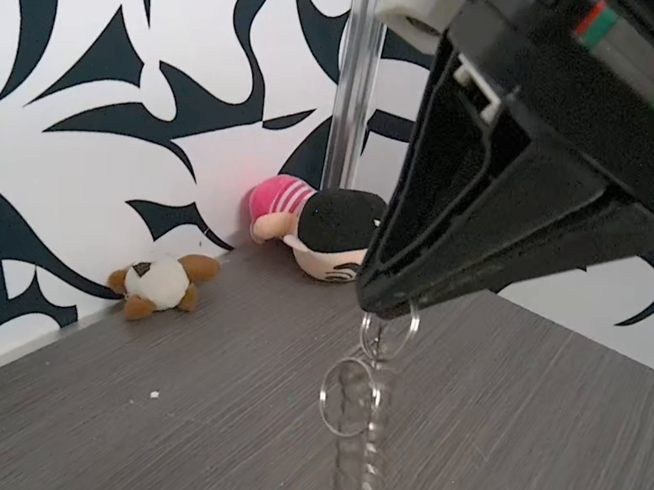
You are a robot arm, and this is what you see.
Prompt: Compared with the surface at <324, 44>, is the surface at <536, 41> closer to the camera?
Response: yes

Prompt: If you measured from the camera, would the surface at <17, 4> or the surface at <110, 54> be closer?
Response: surface at <17, 4>

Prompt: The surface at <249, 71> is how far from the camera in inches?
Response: 24.8

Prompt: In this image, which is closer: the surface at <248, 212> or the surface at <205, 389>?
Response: surface at <205, 389>

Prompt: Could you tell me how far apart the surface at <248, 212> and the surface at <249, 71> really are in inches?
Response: 6.3

